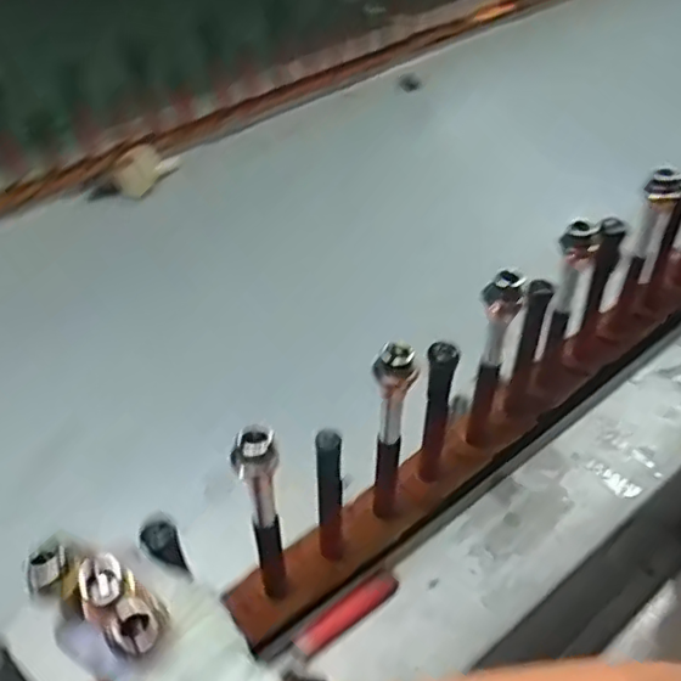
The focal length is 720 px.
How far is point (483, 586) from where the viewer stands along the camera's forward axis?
542 millimetres

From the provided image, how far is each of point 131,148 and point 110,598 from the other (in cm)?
78.5

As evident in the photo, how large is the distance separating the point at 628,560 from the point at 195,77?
892 millimetres

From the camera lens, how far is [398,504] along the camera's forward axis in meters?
0.572

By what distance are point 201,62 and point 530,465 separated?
80.7 centimetres

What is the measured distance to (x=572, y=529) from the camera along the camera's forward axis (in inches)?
22.76

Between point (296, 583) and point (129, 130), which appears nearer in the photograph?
point (296, 583)

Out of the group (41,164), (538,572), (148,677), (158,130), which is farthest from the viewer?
(158,130)

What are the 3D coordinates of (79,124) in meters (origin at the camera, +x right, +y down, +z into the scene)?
(-0.356, -0.294, 0.977)

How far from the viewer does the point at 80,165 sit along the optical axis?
39.75 inches

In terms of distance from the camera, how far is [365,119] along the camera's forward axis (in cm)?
160.7

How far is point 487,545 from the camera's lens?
0.578m

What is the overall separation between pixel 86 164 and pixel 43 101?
107 mm

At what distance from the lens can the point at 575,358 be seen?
2.263 feet

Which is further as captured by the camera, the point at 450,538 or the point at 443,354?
the point at 450,538

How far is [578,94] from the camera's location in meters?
1.106

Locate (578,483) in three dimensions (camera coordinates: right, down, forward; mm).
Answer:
(203, 122, 610)

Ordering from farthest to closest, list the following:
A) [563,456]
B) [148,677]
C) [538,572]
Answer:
[563,456]
[538,572]
[148,677]

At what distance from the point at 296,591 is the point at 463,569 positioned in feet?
0.434

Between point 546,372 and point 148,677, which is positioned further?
point 546,372

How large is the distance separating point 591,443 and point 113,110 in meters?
0.770

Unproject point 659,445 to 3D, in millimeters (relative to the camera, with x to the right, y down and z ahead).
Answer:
(288, 95, 646)

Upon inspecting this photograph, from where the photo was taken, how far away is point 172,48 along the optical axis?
3.434 feet
